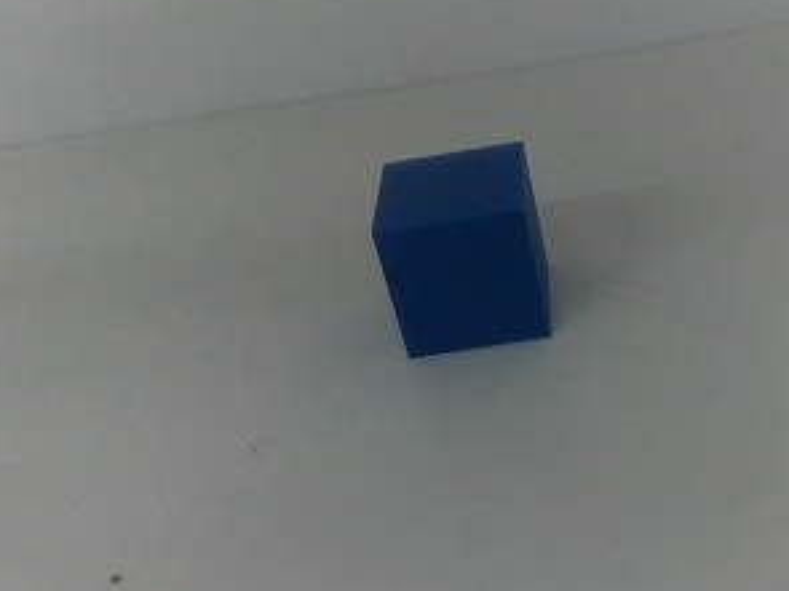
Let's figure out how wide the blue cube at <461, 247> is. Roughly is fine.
~2 in.
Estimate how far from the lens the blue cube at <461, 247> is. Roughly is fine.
~16 in.
